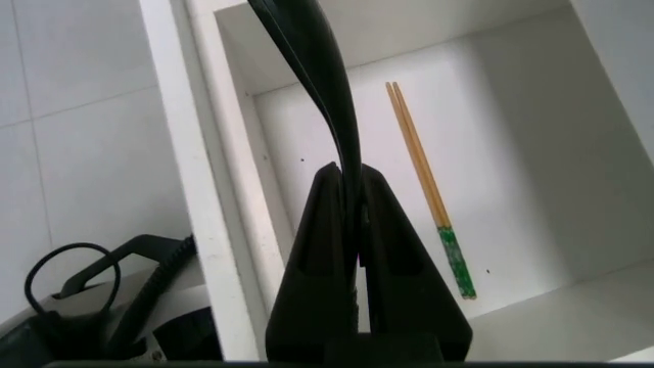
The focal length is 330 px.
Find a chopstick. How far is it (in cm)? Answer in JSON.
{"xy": [416, 152], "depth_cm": 35.0}
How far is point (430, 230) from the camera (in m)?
0.339
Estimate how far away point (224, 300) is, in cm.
17.1
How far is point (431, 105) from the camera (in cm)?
35.9
